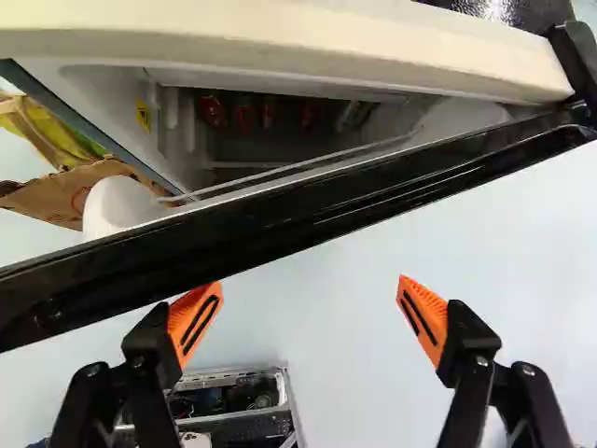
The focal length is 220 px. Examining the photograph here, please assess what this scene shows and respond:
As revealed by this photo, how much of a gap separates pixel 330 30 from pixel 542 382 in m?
0.215

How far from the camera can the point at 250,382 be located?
76.9 cm

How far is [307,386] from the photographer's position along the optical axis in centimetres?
88.3

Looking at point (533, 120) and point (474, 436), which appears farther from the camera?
point (533, 120)

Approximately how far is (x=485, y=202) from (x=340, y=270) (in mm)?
861

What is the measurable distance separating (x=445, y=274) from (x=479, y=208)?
1.313 feet

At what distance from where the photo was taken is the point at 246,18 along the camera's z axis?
127mm

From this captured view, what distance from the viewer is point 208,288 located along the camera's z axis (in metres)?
0.159

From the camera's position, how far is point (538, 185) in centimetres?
122.3

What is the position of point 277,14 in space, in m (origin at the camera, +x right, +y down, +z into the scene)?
(-0.018, -0.131, 0.131)

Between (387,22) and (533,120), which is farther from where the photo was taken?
(533,120)

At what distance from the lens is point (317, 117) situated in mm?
528

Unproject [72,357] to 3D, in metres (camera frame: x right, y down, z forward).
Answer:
(-0.795, 0.422, 0.726)

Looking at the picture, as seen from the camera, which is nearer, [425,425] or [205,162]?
[205,162]

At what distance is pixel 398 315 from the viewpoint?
0.997 meters

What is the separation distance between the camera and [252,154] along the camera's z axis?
0.511 metres

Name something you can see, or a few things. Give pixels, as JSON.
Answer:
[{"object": "ajar fridge door", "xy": [253, 225]}]

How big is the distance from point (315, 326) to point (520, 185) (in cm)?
133.7
